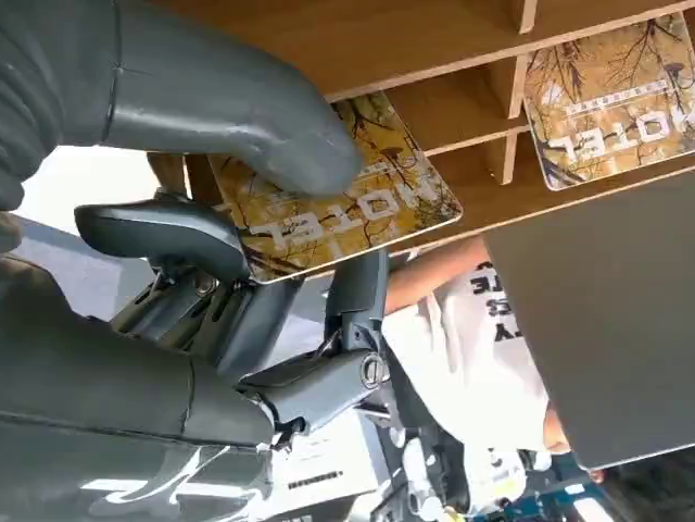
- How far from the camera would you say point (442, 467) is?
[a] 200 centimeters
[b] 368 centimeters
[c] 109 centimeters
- [a] 200 centimeters
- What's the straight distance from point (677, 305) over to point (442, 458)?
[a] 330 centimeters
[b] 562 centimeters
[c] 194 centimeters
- [c] 194 centimeters
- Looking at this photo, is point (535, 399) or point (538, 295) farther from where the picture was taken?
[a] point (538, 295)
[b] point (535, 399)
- [b] point (535, 399)
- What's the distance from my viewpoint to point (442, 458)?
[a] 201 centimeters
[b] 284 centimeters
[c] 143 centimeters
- [a] 201 centimeters
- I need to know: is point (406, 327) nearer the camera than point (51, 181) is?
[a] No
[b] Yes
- [a] No
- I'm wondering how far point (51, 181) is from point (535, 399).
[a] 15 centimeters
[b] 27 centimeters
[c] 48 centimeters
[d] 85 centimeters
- [d] 85 centimeters
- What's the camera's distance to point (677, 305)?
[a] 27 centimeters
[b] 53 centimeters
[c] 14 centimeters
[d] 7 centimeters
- [a] 27 centimeters
